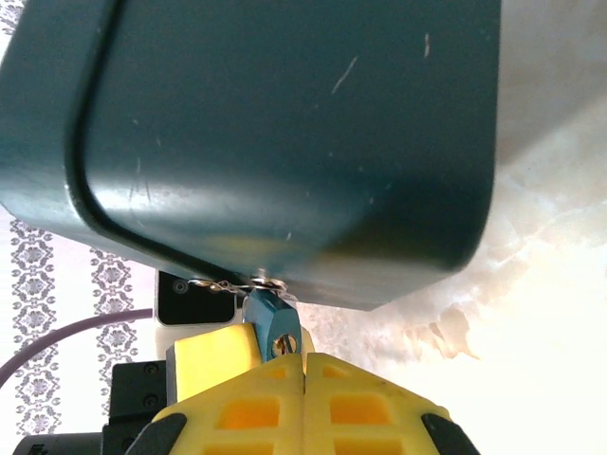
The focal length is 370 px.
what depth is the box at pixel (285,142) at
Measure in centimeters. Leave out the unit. 5.4
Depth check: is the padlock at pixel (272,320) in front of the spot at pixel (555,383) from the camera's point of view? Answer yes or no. Yes
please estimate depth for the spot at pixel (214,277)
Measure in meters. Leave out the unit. 0.113
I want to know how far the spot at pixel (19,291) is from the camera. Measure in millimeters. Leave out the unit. 676
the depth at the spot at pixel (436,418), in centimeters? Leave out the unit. 6.2
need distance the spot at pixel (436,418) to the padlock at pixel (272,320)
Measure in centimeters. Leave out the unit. 5.7
